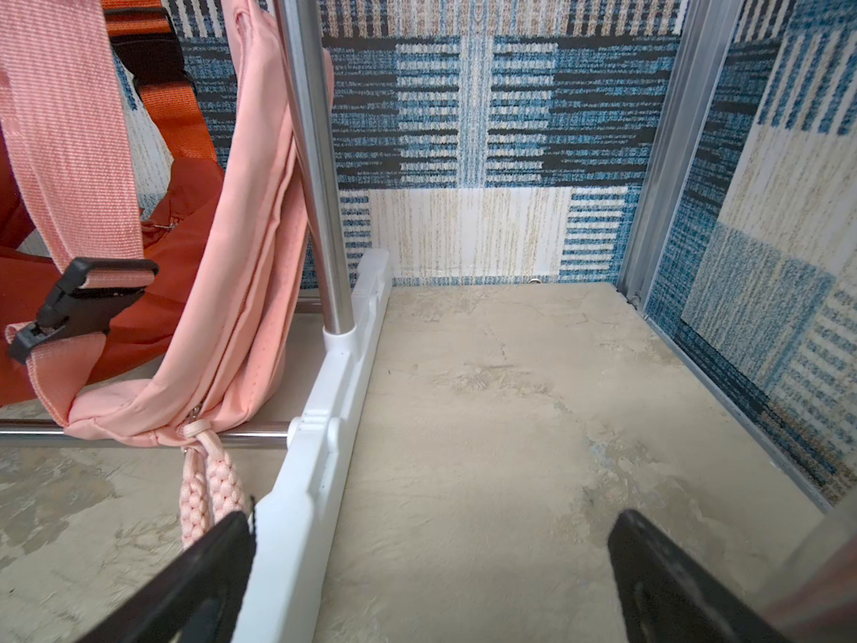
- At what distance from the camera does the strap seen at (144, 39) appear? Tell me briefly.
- Approximately 27.4 centimetres.
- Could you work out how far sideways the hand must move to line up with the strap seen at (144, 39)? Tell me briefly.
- Roughly 21.8 centimetres to the left.
